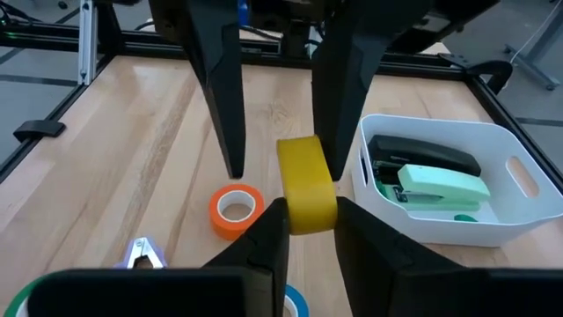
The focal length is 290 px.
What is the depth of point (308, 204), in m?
0.098
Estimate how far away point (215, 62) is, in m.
0.096
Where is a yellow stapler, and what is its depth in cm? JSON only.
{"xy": [307, 184], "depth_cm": 10.0}
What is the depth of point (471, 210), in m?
0.355
